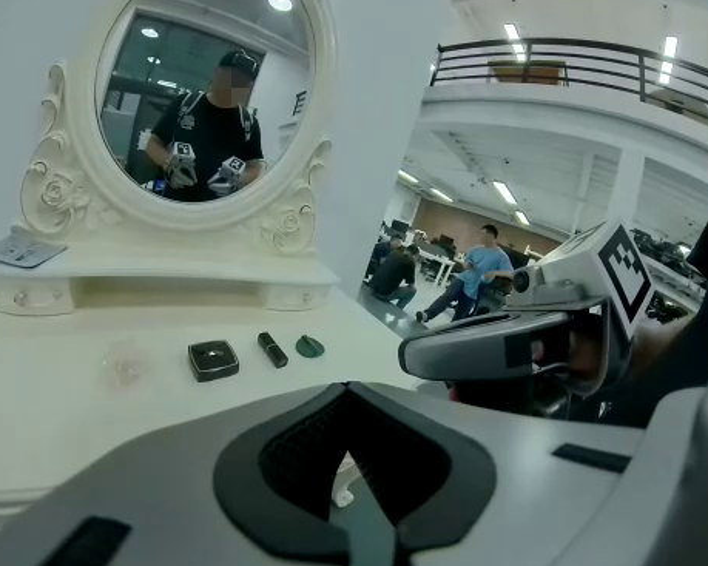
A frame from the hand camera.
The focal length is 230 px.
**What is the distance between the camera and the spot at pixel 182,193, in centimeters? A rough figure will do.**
40cm

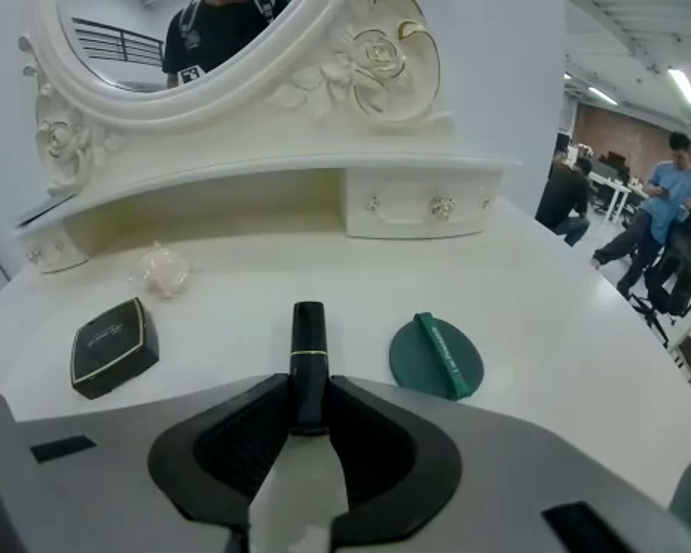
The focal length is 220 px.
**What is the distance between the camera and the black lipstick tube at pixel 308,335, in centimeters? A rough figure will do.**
13cm

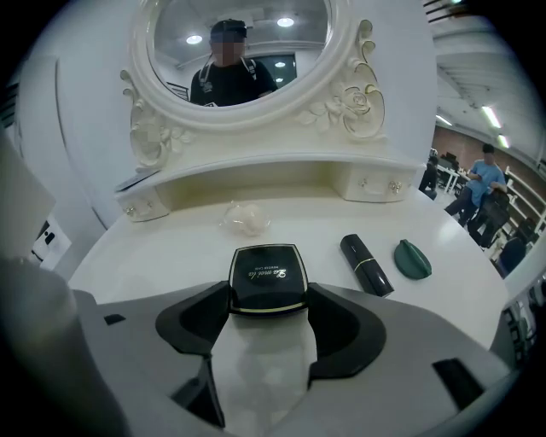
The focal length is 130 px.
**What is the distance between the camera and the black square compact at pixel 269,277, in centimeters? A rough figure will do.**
11cm

